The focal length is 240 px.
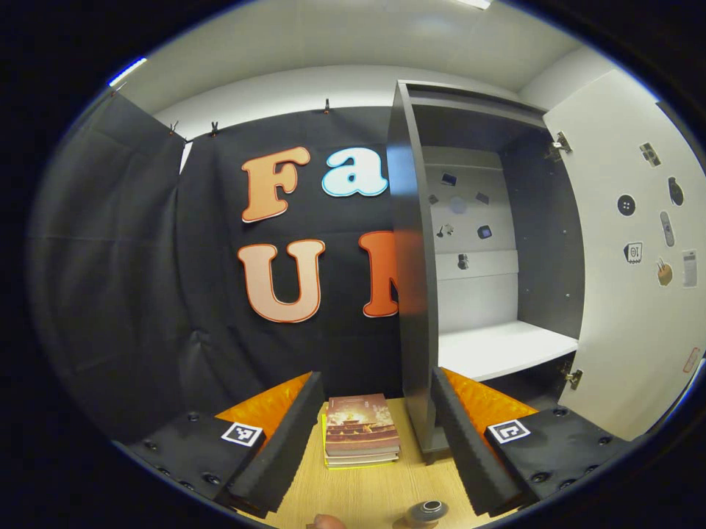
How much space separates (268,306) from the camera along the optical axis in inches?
7.98

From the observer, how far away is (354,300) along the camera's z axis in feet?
0.646

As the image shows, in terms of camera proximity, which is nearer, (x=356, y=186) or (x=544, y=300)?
(x=544, y=300)

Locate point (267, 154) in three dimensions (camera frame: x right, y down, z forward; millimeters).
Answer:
(-94, -132, 214)

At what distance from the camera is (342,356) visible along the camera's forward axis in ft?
0.641

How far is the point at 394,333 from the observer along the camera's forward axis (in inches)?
7.55

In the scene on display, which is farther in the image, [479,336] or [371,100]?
[371,100]

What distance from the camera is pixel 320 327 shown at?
198 mm

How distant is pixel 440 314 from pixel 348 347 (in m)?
0.090

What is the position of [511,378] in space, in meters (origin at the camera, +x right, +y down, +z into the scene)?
(0.122, 0.102, 0.132)

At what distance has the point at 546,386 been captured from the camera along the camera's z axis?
0.101 metres

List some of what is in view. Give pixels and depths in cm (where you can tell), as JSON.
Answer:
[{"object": "white shelf", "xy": [504, 349], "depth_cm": 10.2}, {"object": "cabinet door", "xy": [640, 294]}, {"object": "bottle", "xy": [429, 509]}, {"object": "desk", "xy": [376, 492]}]

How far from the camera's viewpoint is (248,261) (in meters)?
0.206

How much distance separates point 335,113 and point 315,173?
99 millimetres

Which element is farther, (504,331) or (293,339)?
(293,339)

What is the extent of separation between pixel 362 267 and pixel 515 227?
0.437 feet

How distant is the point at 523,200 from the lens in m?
0.135

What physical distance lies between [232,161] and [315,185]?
11.0 centimetres
